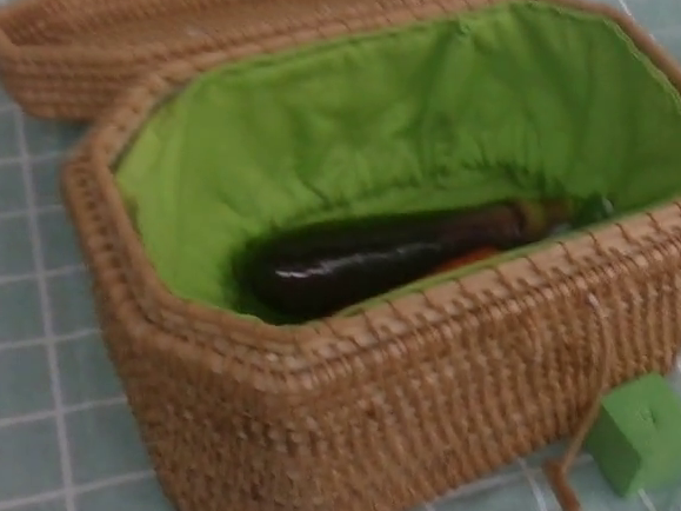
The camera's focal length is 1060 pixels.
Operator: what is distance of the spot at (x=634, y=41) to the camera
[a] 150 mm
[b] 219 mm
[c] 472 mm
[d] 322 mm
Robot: c
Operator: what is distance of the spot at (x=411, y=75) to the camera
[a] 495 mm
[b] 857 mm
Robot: a
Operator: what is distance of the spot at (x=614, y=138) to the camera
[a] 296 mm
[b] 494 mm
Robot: b
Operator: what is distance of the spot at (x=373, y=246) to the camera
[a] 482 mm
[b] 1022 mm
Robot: a
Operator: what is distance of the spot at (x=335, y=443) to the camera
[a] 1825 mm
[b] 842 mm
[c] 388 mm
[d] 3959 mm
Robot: c
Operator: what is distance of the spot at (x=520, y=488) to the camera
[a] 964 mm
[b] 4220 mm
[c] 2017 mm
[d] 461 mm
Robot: d
